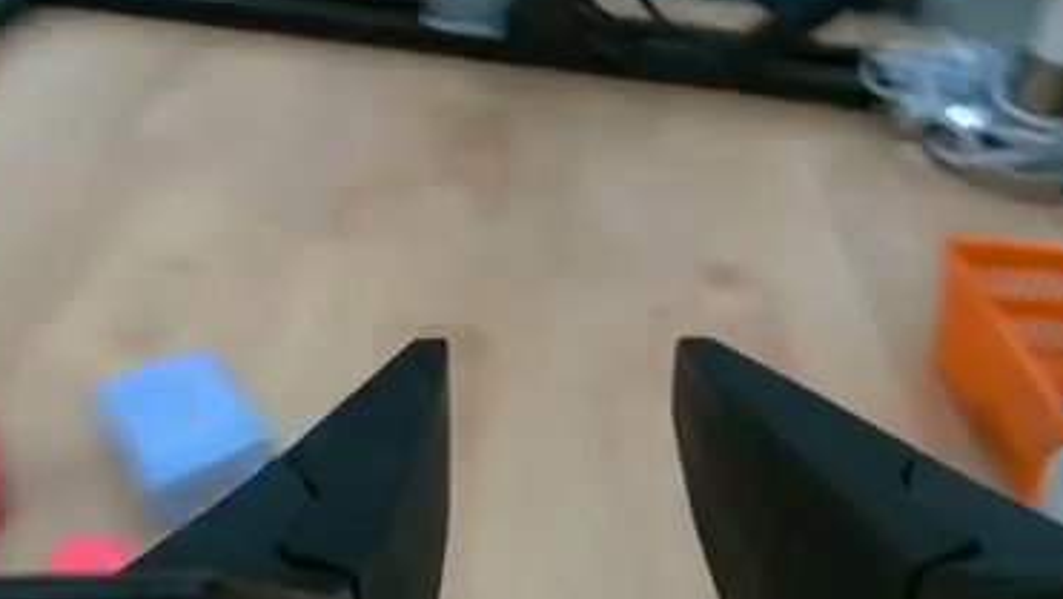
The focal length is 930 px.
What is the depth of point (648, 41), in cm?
66.6
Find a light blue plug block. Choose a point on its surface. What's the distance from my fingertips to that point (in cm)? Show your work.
Where the fingertips would meet: at (557, 370), depth ≈ 11.0 cm
Light blue plug block: at (187, 428), depth ≈ 32.7 cm
Forward = object depth - fingertip depth = 32.7 - 11.0 = 21.7 cm
Right of the fingertips ≈ -11.0 cm
Down from the fingertips ≈ 5.9 cm
Distance = sqrt(forward^2 + right^2 + down^2) = sqrt(21.7^2 + (-11.0)^2 + 5.9^2) = 25.0 cm
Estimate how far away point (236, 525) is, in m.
0.064
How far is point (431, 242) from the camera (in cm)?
47.4
